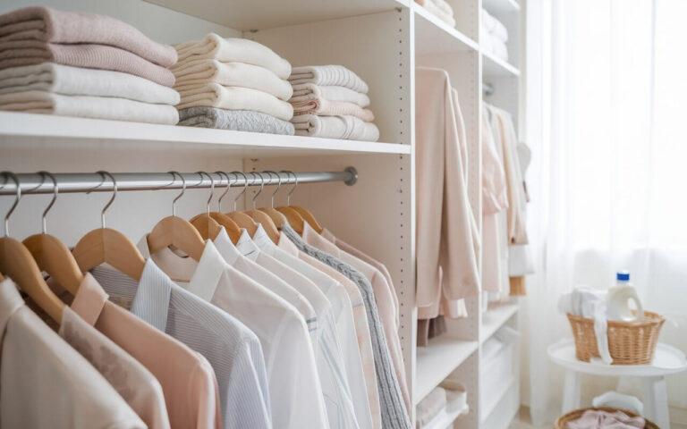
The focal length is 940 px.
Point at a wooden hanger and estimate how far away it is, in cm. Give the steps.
Location: (55, 252)
Edges: (39, 172), (72, 294)
Size in the image = √((72 - 39)² + (294 - 172)²) = 126 px
Physical size ≈ 23.5 cm
Distance from the camera = focal length · physical size / size in the image = 940 · 23.5 / 126 = 175.3 cm
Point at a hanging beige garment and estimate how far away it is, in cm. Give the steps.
Location: (440, 199)
Edges: (435, 69), (438, 312)
Size in the image = √((438 - 435)² + (312 - 69)²) = 243 px
Physical size ≈ 70.4 cm
Distance from the camera = focal length · physical size / size in the image = 940 · 70.4 / 243 = 272.3 cm
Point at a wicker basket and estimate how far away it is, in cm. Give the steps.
Location: (619, 339)
Edges: (575, 339), (657, 339)
Size in the image = 657 - 575 = 82 px
Physical size ≈ 29.0 cm
Distance from the camera = focal length · physical size / size in the image = 940 · 29.0 / 82 = 332.4 cm
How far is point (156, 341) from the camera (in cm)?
167.8
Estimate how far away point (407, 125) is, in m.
2.564
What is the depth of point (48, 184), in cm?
173.5
